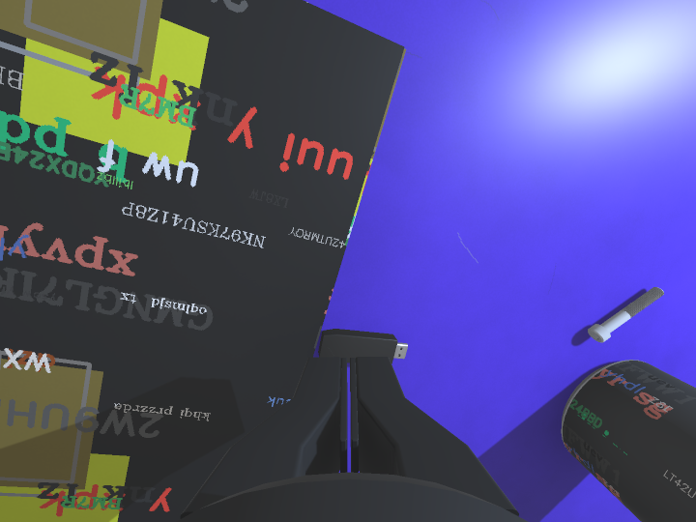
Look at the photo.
The segment joining the book seen at (167, 235) and the plug seen at (360, 344) has a length of 9 cm.
By my estimate, the bolt seen at (623, 314) is 18 cm from the camera.
Of the book seen at (167, 235) and the plug seen at (360, 344), the one sitting further away is the plug.
The point at (629, 329) is farther from the camera than the point at (314, 57) by 9 cm.
Out of the point at (448, 354) and the point at (123, 412), the one further from the camera is the point at (448, 354).
The distance between the lens and the point at (103, 252) is 10 cm.
Between the point at (215, 100) and the point at (496, 64), the nearer to the camera turns out to be the point at (215, 100).
